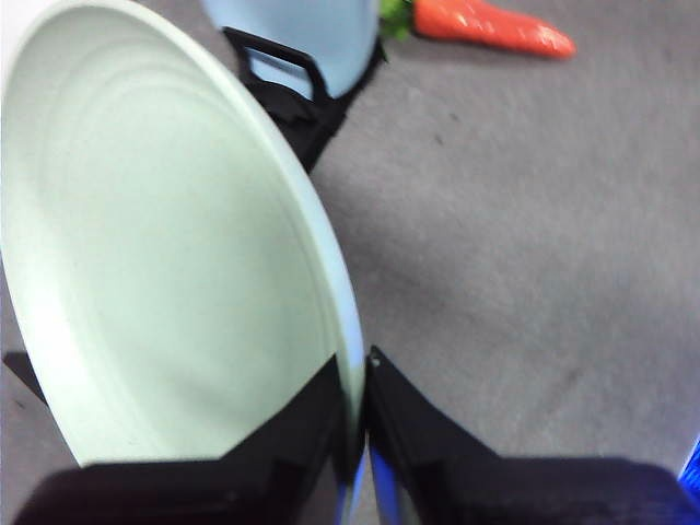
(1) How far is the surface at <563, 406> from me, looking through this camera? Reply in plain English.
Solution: Roughly 33.3 cm.
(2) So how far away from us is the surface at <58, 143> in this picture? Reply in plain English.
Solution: 19.2 cm from the camera.
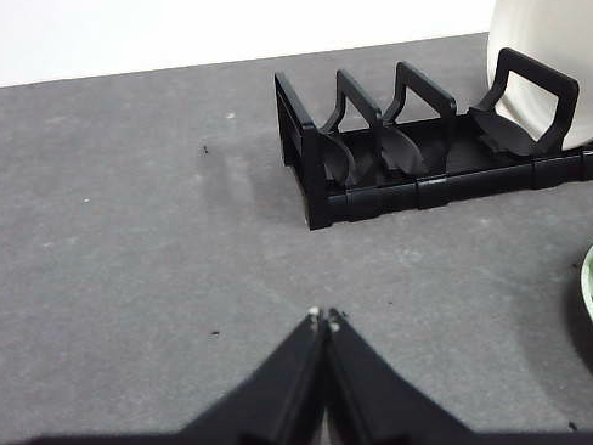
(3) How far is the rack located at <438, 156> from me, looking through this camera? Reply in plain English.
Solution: Roughly 44.5 cm.
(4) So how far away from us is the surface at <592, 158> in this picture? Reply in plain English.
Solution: 40.5 cm from the camera.
